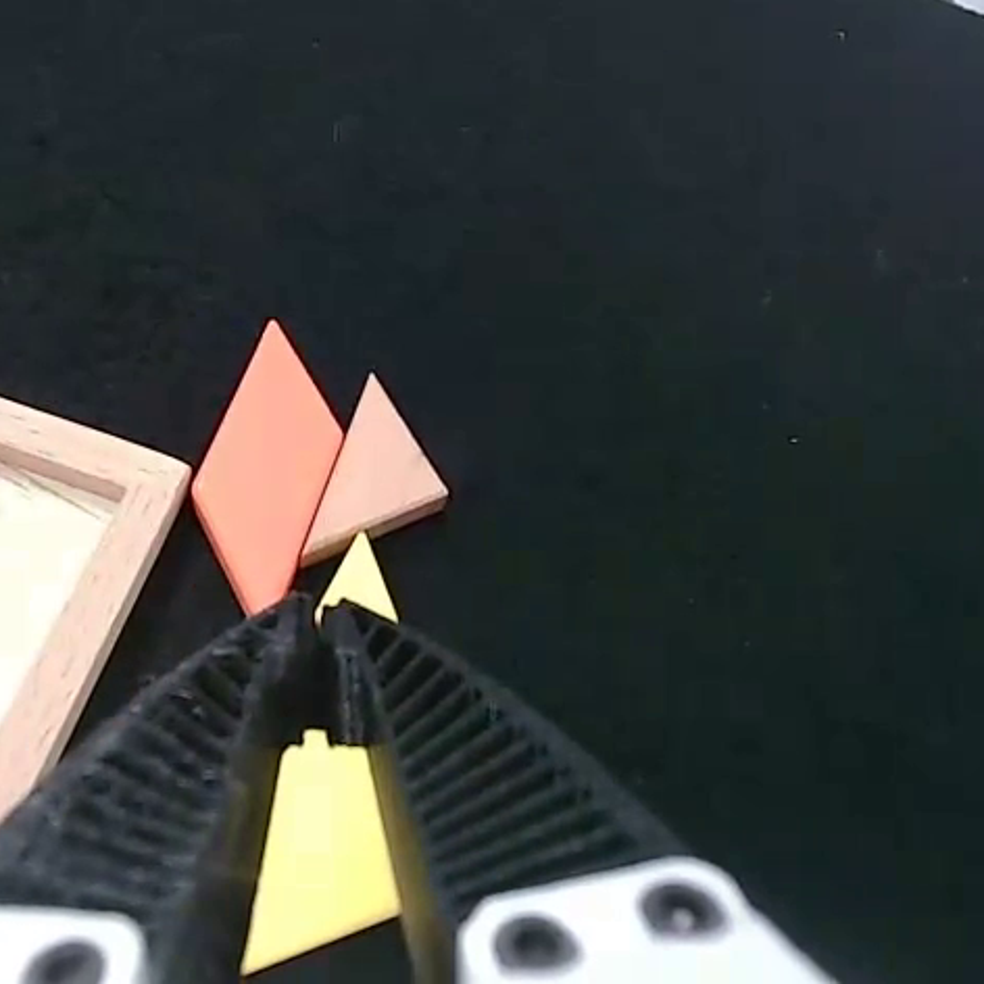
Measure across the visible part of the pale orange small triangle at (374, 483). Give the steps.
Real size ≈ 2.3 cm
Opposite edges: (335, 469), (440, 508)
Apparent size = sqrt((440 - 335)^2 + (508 - 469)^2) = 112 px
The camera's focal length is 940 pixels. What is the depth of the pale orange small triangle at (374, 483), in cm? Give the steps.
Depth = focal length * real size / apparent size = 940 * 2.3 / 112 = 19.3 cm
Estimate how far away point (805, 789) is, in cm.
18.4
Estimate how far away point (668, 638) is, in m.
0.194
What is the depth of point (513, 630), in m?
0.188
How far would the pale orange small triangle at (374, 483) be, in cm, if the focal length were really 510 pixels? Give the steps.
Depth = focal length * real size / apparent size = 510 * 2.3 / 112 = 10.5 cm
